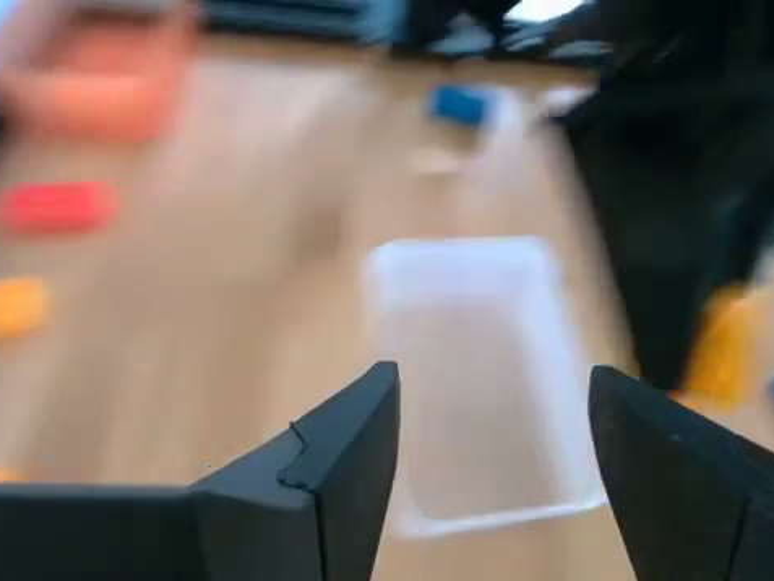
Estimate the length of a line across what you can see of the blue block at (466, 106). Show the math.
Real span ≈ 5.9 cm
Endpoints: (432, 98), (485, 111)
Apparent span = √((485 − 432)² + (111 − 98)²) = 55 px
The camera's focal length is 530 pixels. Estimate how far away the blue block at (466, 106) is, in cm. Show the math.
Depth = focal length × real span ÷ apparent span = 530 × 5.9 ÷ 55 = 56.9 cm
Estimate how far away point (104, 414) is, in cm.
33.5
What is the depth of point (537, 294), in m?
0.40
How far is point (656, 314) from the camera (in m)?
0.14
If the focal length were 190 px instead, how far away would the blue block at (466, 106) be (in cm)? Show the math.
Depth = focal length × real span ÷ apparent span = 190 × 5.9 ÷ 55 = 20.4 cm
